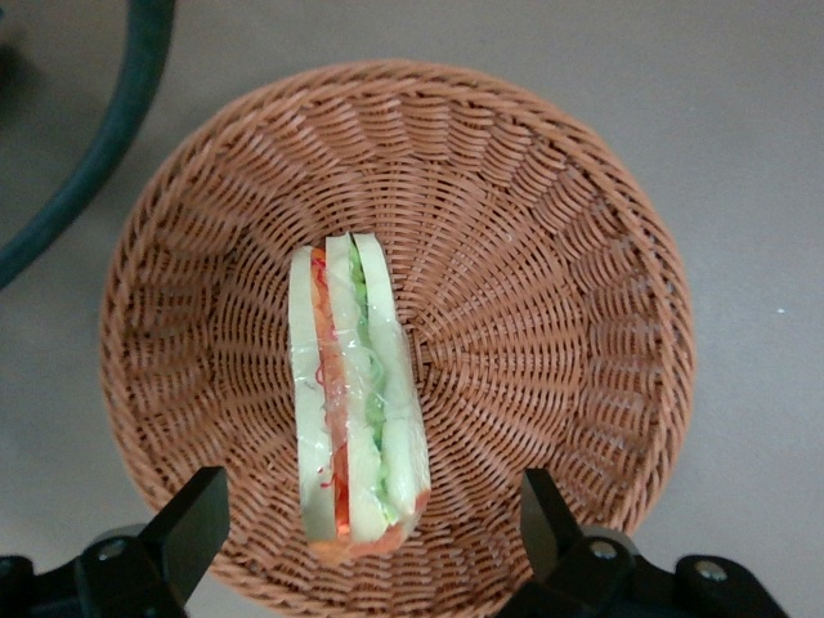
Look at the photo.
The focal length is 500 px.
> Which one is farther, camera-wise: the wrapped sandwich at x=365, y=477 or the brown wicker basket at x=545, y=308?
the brown wicker basket
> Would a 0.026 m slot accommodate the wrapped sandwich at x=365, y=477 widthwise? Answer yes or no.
no
